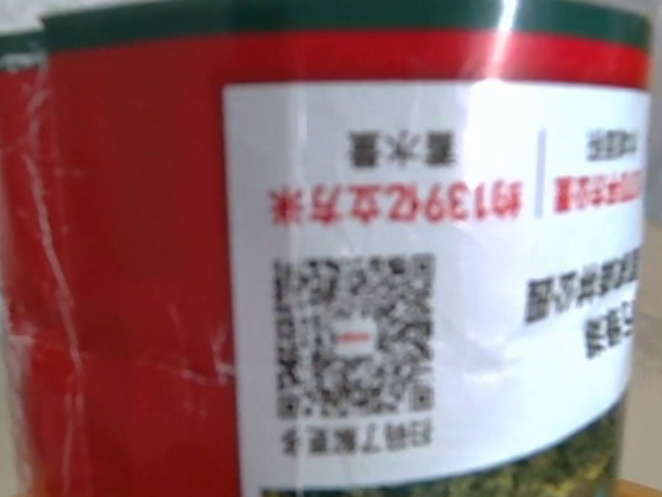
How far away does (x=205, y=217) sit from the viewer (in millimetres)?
48

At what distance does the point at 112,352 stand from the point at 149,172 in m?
0.015

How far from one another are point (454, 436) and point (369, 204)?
19mm

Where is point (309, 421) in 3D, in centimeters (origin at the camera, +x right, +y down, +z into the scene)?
(-0.2, 1.3, 4.8)

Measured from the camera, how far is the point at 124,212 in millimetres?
49

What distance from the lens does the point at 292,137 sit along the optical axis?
0.047m

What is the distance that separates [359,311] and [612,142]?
0.026m

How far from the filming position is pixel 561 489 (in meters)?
0.056

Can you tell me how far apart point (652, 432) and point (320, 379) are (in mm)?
558

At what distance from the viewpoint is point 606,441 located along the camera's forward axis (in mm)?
61

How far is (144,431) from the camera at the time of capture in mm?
50

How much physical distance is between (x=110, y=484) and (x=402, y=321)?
0.090 ft

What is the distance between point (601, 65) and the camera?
5.3 centimetres

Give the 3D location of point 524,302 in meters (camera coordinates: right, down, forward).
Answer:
(0.015, 0.004, 0.052)

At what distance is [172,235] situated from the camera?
48 mm

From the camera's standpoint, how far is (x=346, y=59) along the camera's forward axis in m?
0.046

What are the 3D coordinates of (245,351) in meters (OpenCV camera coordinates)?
(-0.006, 0.008, 0.048)

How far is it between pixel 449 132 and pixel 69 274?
32 millimetres
